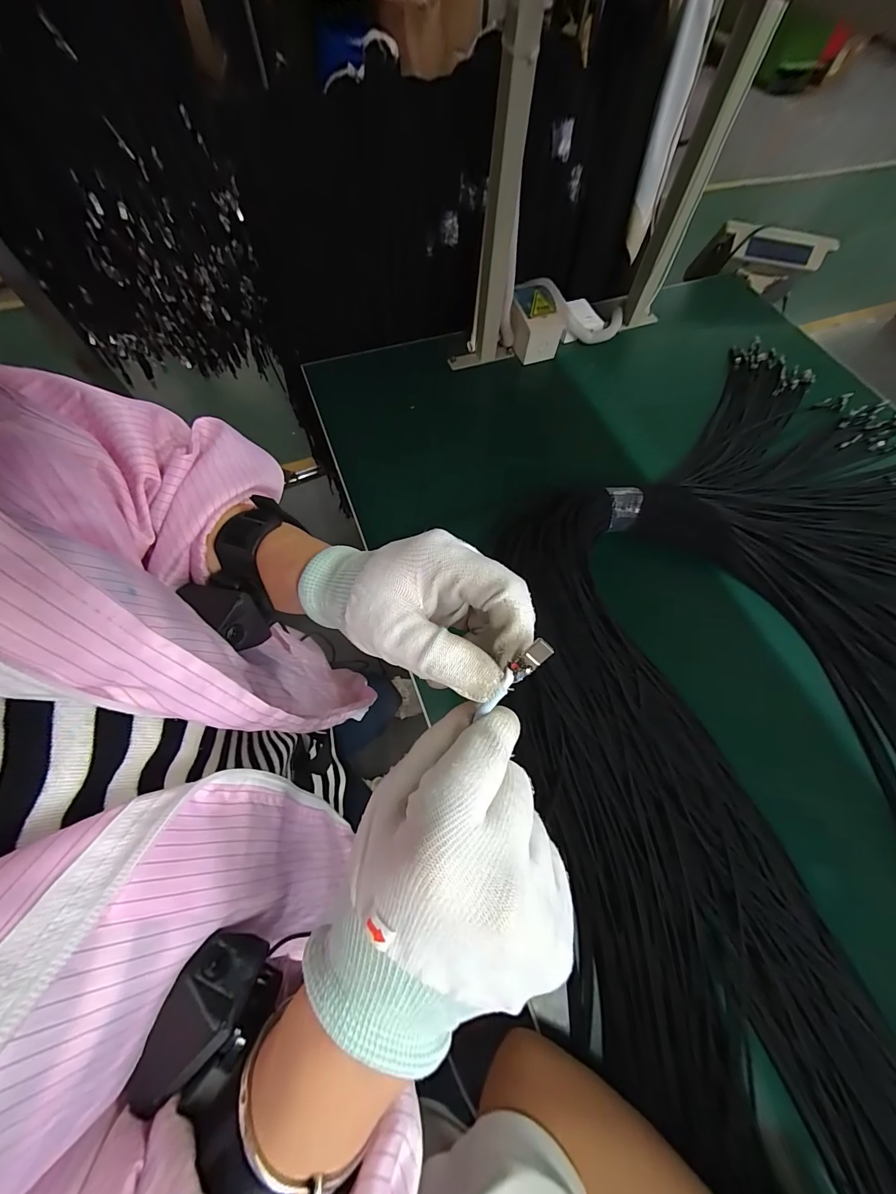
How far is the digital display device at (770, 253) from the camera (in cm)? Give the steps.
Edge pixels: (694, 258), (837, 249)
Actual size ≈ 31.9 cm
Size in the image = sqrt((837 - 694)^2 + (258 - 249)^2) = 143 px
Focal length ≈ 400 px
Depth = focal length * actual size / size in the image = 400 * 31.9 / 143 = 89.2 cm
